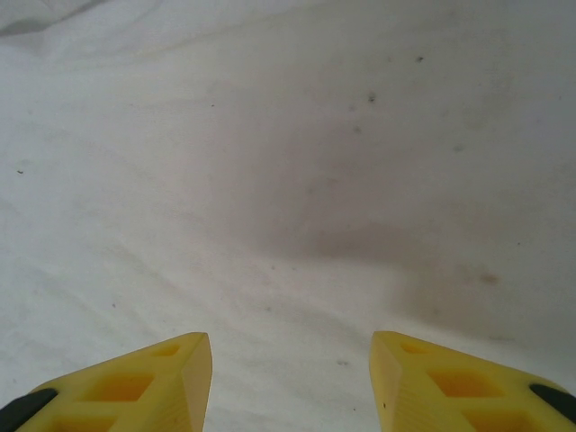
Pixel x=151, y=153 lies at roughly 13 cm from the camera.
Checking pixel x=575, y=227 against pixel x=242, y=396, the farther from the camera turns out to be pixel x=242, y=396.
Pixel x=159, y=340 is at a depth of 15 cm.
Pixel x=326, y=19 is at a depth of 10 cm.
